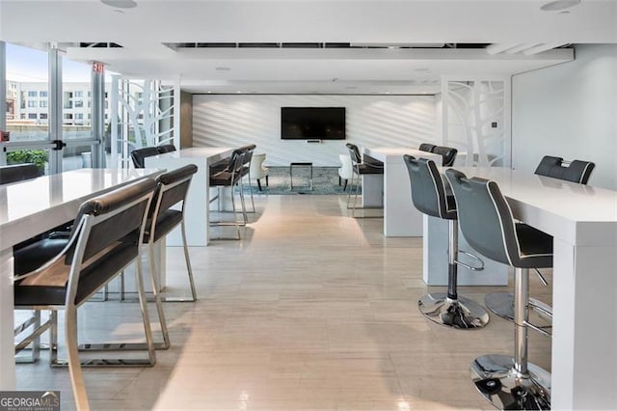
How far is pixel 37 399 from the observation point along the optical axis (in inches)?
72.2

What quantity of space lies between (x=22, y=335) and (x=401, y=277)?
2.59 m

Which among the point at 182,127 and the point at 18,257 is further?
the point at 182,127

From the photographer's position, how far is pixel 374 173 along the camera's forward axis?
20.3ft

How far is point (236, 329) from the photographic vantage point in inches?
103

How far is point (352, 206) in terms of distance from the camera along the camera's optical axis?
284 inches

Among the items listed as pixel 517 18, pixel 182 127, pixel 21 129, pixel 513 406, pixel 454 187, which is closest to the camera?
pixel 513 406

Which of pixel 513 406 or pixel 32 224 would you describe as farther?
pixel 513 406

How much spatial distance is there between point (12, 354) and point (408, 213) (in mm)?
4334

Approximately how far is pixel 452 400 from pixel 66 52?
22.4 feet

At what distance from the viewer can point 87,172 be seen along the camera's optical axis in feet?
9.55

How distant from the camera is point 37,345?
2234 millimetres

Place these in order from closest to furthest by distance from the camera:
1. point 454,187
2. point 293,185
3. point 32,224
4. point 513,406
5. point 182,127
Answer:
point 32,224 < point 513,406 < point 454,187 < point 293,185 < point 182,127

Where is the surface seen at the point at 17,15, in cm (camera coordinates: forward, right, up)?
(395, -254, 165)

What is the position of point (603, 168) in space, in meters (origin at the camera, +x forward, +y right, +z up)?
(5.55, 3.62, 0.46)

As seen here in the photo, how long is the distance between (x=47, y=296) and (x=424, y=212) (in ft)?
7.03

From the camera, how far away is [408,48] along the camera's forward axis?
6098 mm

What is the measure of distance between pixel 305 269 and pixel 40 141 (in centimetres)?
454

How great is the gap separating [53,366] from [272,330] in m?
1.10

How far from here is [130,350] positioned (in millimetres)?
2312

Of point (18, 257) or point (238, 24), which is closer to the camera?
point (18, 257)

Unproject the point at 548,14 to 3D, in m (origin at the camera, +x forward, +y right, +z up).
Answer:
(3.80, 2.02, 1.60)

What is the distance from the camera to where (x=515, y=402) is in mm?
1844
